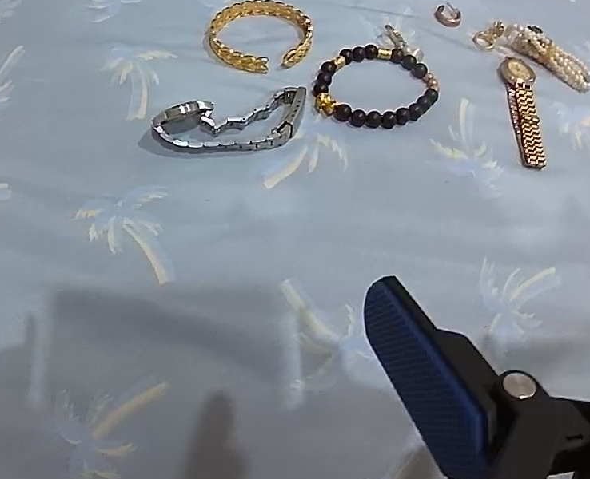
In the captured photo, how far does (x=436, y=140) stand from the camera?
24.2 centimetres

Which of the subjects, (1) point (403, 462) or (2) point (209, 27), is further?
(2) point (209, 27)

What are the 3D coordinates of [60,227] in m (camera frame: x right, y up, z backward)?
(-0.104, 0.003, -0.203)

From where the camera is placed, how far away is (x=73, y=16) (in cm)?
26.7

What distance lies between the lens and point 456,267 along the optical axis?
0.696 ft

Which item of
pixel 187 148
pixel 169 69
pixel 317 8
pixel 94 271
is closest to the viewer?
pixel 94 271

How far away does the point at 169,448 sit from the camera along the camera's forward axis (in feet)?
0.56

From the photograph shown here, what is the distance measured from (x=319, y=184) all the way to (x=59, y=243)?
120mm

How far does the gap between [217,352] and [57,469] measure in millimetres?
78

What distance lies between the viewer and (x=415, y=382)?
3.88 inches

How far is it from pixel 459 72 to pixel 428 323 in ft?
0.69

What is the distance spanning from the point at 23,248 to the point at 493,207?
8.67 inches

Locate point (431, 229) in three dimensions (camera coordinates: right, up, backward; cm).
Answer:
(6.2, 0.2, -21.9)

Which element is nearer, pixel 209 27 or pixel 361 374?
pixel 361 374

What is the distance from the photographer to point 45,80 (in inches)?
9.46

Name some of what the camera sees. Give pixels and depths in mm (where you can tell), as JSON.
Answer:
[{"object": "gold watch", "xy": [526, 109], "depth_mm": 254}, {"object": "pearl bracelet", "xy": [551, 57]}, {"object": "silver watch", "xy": [226, 129], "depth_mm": 234}, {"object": "gold cuff", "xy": [259, 37], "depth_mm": 266}, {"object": "black bead bracelet", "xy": [375, 93]}]

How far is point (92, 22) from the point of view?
0.26m

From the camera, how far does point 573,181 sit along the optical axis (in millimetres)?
239
